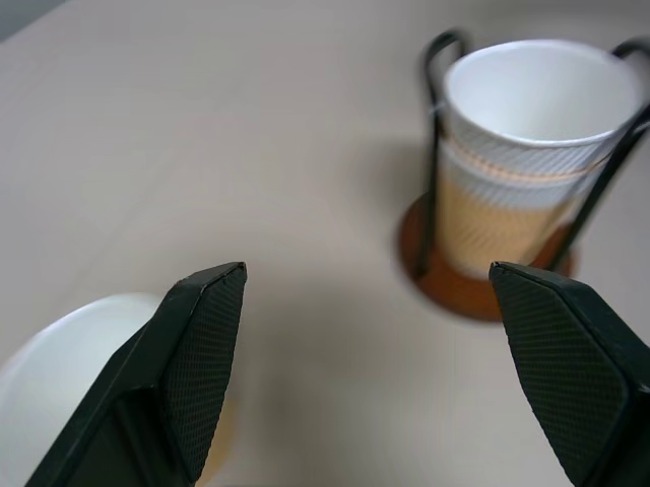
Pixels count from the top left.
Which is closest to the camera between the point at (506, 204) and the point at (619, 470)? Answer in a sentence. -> Looking at the point at (506, 204) and the point at (619, 470), what sits nearer the lens is the point at (619, 470).
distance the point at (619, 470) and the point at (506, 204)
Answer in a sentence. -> As the crow flies, the point at (619, 470) to the point at (506, 204) is 13.8 centimetres.
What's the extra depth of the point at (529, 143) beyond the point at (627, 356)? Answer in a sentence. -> The extra depth of the point at (529, 143) over the point at (627, 356) is 9.1 centimetres.
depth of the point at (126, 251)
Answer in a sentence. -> In camera coordinates, the point at (126, 251) has a depth of 28.8 centimetres.
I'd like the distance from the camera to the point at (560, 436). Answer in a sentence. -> Along the camera's viewing axis, the point at (560, 436) is 7.4 centimetres out.
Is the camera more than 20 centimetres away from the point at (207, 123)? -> yes
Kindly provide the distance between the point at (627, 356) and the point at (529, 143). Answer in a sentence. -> The segment joining the point at (627, 356) and the point at (529, 143) has a length of 11.2 centimetres.
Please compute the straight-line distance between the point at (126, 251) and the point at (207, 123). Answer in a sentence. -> The point at (126, 251) and the point at (207, 123) sit about 14.5 centimetres from each other.
